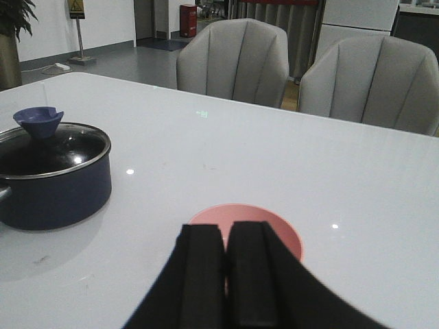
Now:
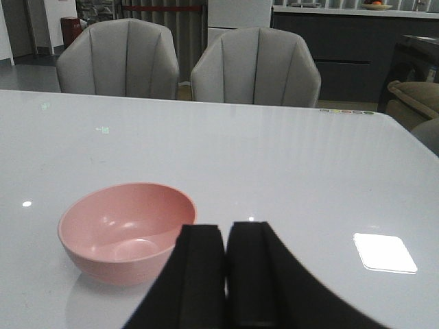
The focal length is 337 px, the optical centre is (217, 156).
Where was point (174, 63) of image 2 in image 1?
[285, 66]
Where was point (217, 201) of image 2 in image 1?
[317, 231]
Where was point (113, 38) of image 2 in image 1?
[230, 38]
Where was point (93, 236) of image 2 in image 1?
hidden
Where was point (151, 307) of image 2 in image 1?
on the gripper
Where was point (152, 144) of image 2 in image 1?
[257, 157]
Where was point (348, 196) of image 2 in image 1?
out of view
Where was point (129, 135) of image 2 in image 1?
[237, 143]
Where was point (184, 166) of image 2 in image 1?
[286, 185]
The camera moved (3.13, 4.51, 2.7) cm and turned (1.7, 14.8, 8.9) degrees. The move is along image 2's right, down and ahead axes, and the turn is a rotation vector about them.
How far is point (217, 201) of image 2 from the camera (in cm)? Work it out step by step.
In image 1: (317, 231)
Lens distortion: small
Without the rotation = (317, 231) rotated by (-1.7, -14.8, -8.9) degrees = (238, 229)
Shift in y = 229 - 201 = 28 px
Pixels from centre = 229 - 156 = 73 px
Depth = (focal length · move down - pixels from centre · move ahead) / shift = (337 · 4.51 - 73 · 2.7) / 28 = (1519.87 - 197.1) / 28 = 1322.77 / 28 = 47.2 cm
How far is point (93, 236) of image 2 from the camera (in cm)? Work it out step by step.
In image 1: hidden, so can't triangulate
Depth by eye ≈ 36.9 cm
